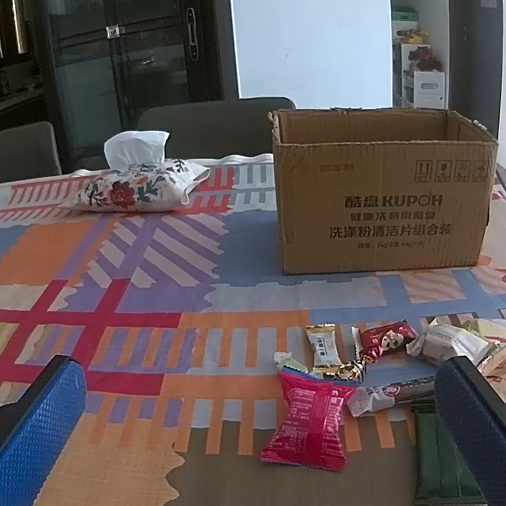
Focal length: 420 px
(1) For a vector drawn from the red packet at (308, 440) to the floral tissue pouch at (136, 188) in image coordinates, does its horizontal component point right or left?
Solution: left
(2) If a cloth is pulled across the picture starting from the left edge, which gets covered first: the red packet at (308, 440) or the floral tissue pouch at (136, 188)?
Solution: the floral tissue pouch
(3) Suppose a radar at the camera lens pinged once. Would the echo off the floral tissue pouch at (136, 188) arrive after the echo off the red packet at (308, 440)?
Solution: yes
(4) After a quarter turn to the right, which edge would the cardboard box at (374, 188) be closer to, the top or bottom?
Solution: bottom
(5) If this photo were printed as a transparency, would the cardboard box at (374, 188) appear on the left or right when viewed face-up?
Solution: right
